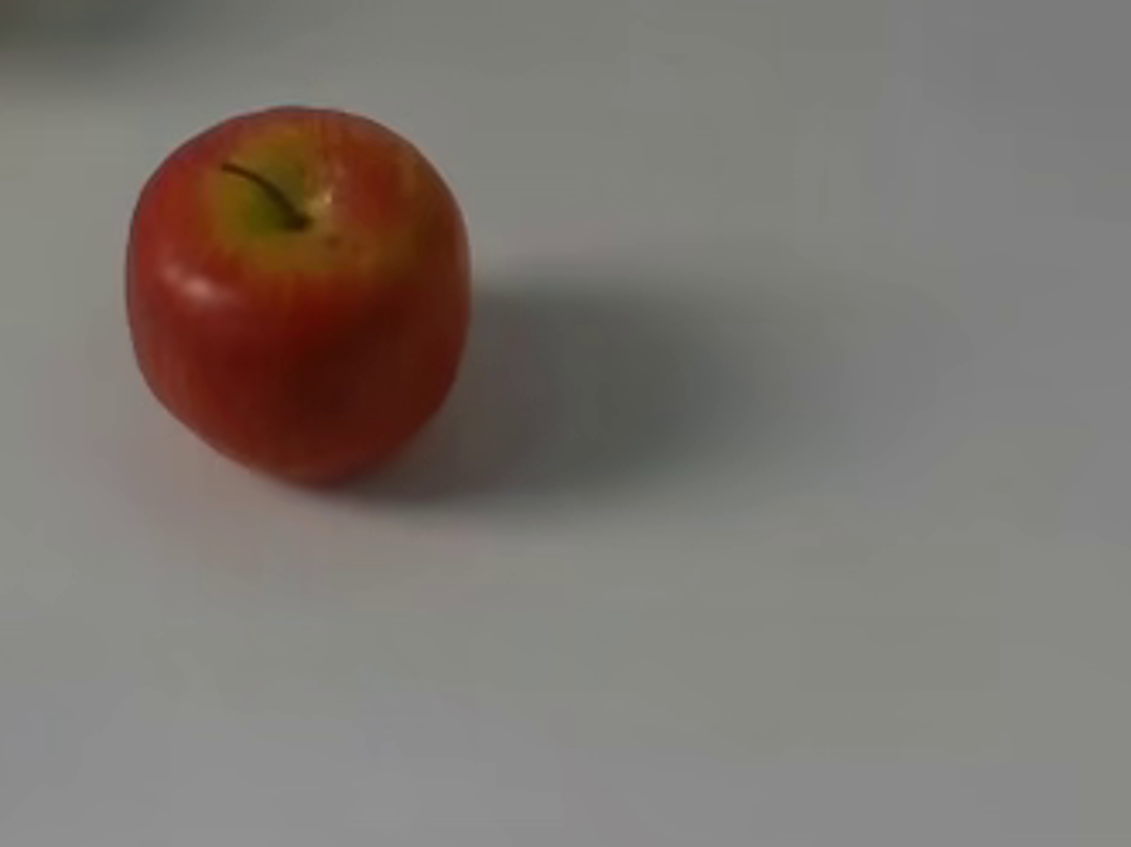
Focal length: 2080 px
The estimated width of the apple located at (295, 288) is 7.5 cm.
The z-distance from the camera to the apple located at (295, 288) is 44.4 cm.
